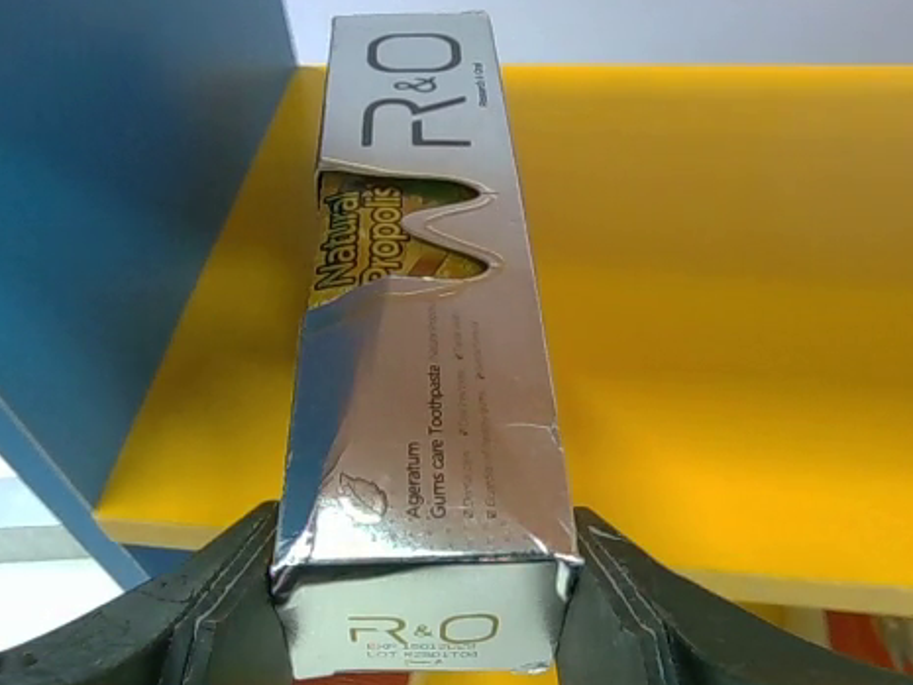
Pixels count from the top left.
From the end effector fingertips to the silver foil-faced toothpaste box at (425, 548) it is 35 mm.
